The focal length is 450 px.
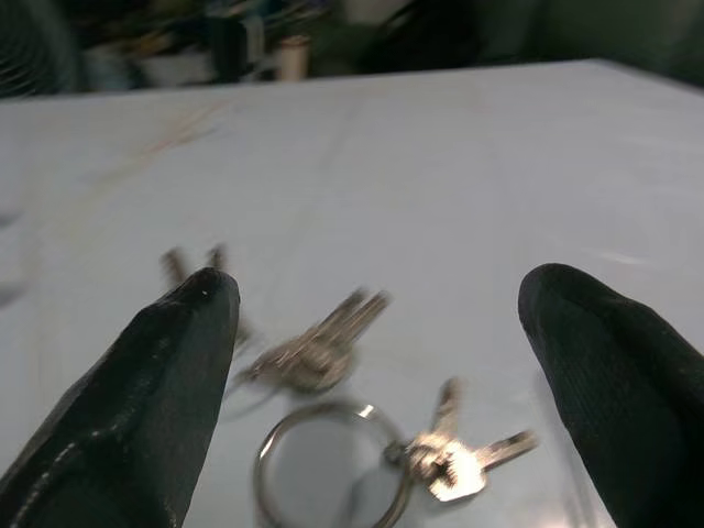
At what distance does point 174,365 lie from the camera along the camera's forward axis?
0.066 m

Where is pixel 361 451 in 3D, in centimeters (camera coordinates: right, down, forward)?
(0.3, 5.9, 13.7)

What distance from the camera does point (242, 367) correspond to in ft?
0.518

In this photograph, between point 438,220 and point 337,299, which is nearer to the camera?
point 337,299

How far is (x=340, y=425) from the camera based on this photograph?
0.471 ft

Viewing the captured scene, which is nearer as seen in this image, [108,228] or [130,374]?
[130,374]

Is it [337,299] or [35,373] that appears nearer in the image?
[35,373]

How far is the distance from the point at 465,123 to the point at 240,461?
358 millimetres

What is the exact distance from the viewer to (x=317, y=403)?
149 mm

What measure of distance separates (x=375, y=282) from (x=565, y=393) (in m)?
0.123

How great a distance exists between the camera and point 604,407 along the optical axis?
0.239 feet

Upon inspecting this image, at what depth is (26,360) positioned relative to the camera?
0.155 metres

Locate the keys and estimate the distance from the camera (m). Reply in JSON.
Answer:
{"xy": [314, 353], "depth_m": 0.166}

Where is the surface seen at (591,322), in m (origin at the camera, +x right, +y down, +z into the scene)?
(0.042, 0.011, 0.077)

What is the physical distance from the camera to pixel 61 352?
0.158 meters

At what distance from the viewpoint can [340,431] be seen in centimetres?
14.2

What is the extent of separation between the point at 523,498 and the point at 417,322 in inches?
2.90

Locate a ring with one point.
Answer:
(318, 466)

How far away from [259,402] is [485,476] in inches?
2.93
